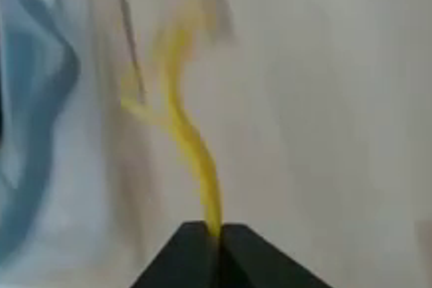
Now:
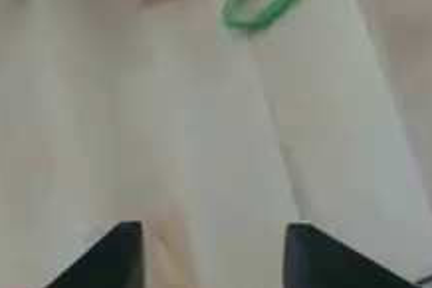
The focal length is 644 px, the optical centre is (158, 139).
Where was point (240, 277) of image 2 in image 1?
out of view
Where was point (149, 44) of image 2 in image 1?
out of view
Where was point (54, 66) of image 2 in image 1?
out of view
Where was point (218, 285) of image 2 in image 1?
out of view
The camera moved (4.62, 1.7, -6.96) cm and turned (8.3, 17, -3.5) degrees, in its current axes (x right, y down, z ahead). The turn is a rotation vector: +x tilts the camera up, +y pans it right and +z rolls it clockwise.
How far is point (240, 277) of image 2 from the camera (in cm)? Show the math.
Match in image 1: out of view, so can't triangulate
Estimated depth ≈ 24.5 cm
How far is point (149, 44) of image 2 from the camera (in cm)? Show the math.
Match in image 1: out of view, so can't triangulate
Estimated depth ≈ 28.4 cm
